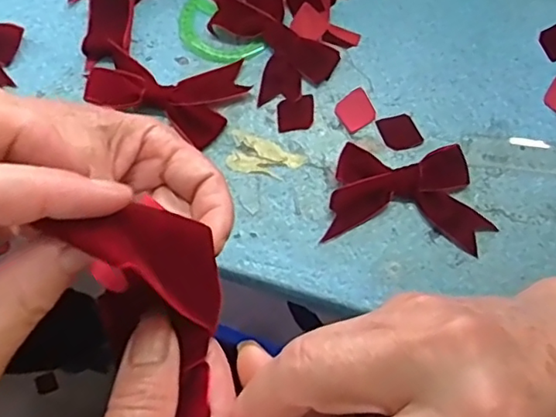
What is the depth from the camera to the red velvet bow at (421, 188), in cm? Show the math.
Edges: (330, 209), (493, 224)
True size across the line of sight ≈ 14.1 cm
Apparent size = √((493 − 330)² + (224 − 209)²) = 164 px
Focal length ≈ 570 px
Distance = focal length × true size ÷ apparent size = 570 × 14.1 ÷ 164 = 49.0 cm
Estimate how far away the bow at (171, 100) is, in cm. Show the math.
Edges: (89, 70), (225, 128)
True size across the line of sight ≈ 13.4 cm
Apparent size = √((225 − 89)² + (128 − 70)²) = 148 px
Distance = focal length × true size ÷ apparent size = 570 × 13.4 ÷ 148 = 51.6 cm
